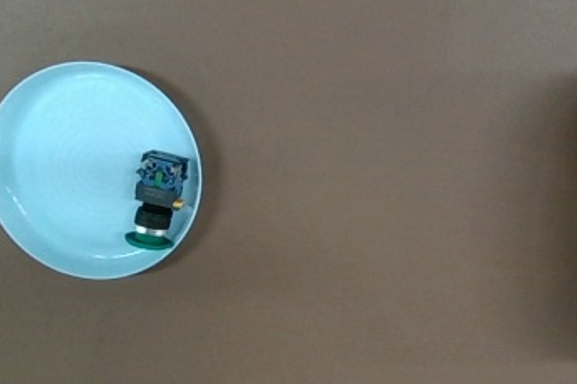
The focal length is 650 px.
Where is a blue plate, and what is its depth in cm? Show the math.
Pixel: (69, 133)
Edges: (91, 62), (91, 277)
Span in pixels = 277 - 62 = 215 px
True span ~ 18.5 cm
Distance from the camera = focal length * true span / span in pixels = 650 * 18.5 / 215 = 55.9 cm
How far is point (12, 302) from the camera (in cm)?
58.9
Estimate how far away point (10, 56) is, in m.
0.547
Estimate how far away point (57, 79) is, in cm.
54.5
